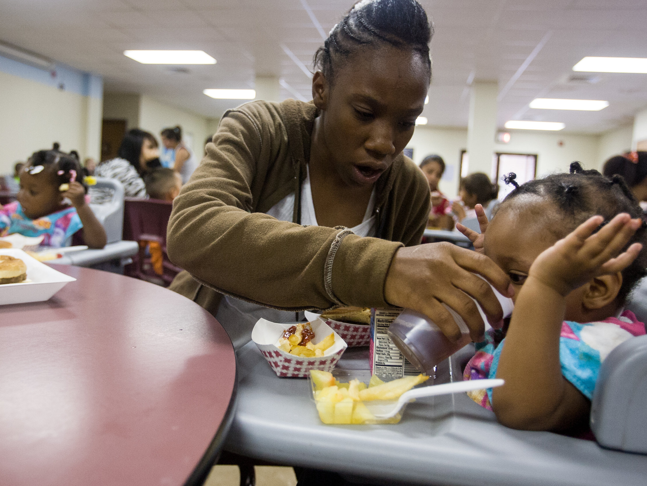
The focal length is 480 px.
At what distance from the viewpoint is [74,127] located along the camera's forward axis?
9.04 m

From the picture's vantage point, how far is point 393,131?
1.02m

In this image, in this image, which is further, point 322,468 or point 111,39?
point 111,39

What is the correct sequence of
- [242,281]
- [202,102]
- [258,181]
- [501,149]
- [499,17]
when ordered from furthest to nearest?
[501,149] > [202,102] > [499,17] > [258,181] > [242,281]

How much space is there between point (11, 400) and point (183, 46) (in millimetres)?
7328

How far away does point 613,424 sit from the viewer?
52 cm

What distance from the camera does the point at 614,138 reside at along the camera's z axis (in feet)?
40.6

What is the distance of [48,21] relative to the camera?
6181 millimetres

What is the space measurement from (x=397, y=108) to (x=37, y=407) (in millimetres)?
799

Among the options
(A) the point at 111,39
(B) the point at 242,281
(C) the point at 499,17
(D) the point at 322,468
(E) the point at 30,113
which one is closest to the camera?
(D) the point at 322,468

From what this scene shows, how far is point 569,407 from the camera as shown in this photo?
599mm

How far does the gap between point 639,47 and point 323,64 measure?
6.35 metres

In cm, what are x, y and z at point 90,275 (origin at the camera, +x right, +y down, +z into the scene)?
(-56, 8, 115)

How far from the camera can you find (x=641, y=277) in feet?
2.59

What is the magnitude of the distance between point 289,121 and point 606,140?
1427 cm

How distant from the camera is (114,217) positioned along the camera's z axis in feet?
8.09

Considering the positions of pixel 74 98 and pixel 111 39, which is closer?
pixel 111 39

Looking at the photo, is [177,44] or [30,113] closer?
[177,44]

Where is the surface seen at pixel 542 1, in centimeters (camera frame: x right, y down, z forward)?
(211, -232, 464)

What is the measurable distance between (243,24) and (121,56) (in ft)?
9.80

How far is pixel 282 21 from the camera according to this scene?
18.5ft

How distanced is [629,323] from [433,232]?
253 cm

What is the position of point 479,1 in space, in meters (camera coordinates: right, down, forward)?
(1.53, -2.36, 4.72)
